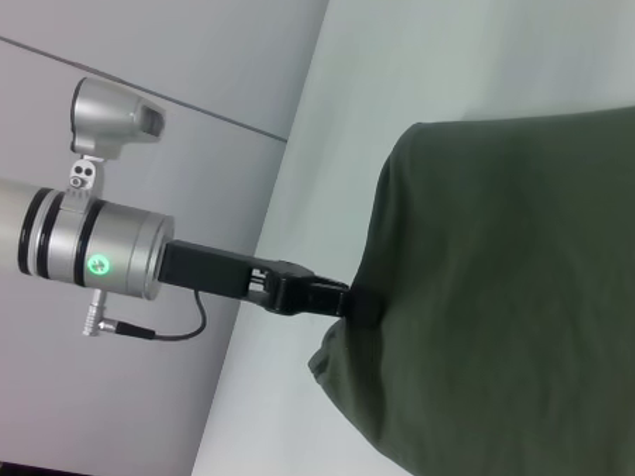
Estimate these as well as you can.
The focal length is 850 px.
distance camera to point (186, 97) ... 37.0 inches
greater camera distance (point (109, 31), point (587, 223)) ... point (109, 31)
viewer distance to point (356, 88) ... 31.4 inches
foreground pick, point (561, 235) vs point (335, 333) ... point (561, 235)
